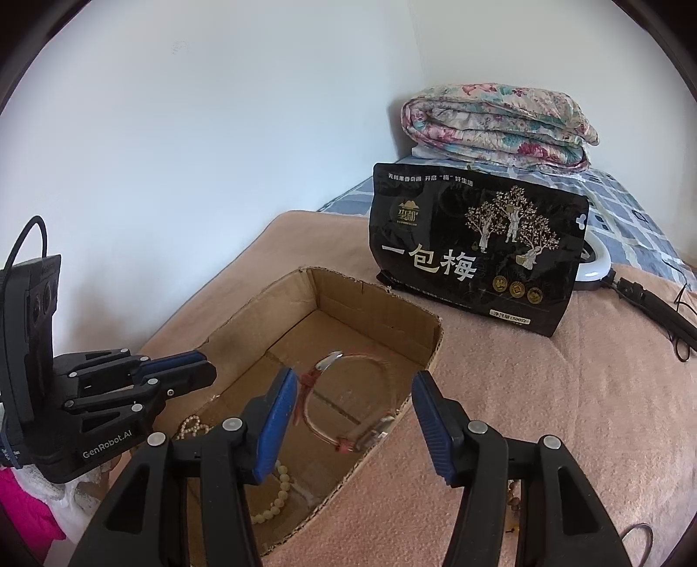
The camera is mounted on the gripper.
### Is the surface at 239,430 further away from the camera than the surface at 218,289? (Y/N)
N

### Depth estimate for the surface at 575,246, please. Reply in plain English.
I'd estimate 177 millimeters.

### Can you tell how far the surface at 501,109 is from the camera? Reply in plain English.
Roughly 615 millimeters.

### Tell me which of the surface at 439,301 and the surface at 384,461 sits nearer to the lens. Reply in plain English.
Looks like the surface at 384,461.

